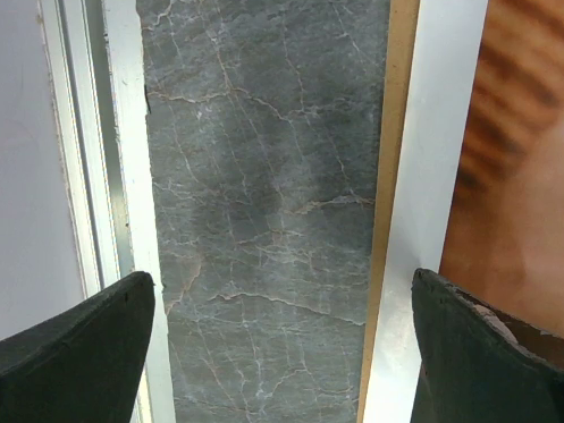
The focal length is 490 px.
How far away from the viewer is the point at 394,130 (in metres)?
0.139

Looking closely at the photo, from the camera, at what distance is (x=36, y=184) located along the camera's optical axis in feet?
0.774

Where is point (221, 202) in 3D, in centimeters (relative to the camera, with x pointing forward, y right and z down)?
(16.7, -2.0, -0.3)

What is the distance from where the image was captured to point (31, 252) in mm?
238

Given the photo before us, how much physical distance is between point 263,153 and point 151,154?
1.65 inches

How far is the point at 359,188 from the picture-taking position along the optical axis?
5.87 inches

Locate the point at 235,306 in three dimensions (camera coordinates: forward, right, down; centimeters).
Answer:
(18.0, -1.7, 3.5)

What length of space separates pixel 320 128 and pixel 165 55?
56mm

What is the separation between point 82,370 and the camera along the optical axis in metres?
0.096

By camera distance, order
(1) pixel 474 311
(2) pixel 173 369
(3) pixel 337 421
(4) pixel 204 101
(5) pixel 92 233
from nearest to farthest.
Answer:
(1) pixel 474 311 → (4) pixel 204 101 → (3) pixel 337 421 → (2) pixel 173 369 → (5) pixel 92 233

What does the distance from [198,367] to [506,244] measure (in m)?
0.126

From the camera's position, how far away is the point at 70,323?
0.100m

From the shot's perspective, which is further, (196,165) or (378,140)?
(196,165)

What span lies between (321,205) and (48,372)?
0.310 feet

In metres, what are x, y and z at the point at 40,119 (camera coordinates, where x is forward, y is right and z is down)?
(0.233, -0.114, -0.043)

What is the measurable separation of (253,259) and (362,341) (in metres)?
0.047

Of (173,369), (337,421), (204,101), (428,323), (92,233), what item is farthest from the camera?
(92,233)

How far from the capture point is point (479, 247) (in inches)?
5.53

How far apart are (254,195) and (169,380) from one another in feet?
0.319

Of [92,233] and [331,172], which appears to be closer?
[331,172]

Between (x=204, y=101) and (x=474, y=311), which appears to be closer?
(x=474, y=311)

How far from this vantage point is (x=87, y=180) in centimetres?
23.8

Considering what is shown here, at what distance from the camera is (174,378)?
20.3cm
